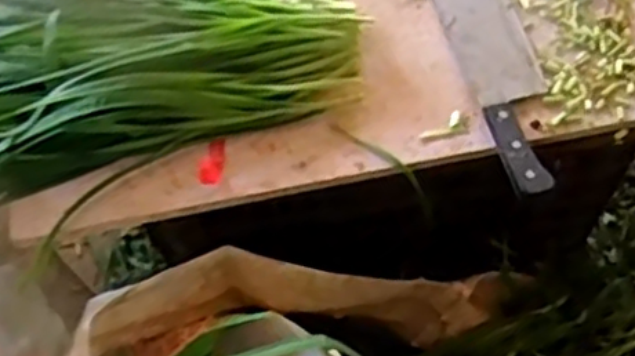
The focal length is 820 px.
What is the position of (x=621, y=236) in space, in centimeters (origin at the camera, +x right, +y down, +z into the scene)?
(39.2, 7.5, 101.7)

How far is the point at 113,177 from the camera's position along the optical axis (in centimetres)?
71.2

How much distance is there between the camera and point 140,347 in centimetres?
76.0

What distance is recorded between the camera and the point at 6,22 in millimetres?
811

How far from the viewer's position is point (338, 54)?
0.74 metres

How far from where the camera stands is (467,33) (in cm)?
76.6

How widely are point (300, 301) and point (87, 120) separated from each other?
233 mm

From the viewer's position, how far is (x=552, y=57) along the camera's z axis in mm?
755

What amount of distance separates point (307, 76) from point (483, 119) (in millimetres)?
163

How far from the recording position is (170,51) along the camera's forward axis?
722 millimetres

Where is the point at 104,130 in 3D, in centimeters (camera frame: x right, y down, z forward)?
(-17.4, -3.8, 71.4)

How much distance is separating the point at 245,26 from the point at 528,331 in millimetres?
401

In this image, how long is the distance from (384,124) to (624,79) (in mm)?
228

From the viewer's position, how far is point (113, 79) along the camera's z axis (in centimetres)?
69.2

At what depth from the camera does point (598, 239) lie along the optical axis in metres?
1.00

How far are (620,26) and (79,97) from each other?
1.614 feet

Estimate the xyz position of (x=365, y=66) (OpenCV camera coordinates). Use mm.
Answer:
(46, -101, 766)

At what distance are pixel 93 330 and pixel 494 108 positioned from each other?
1.275 ft
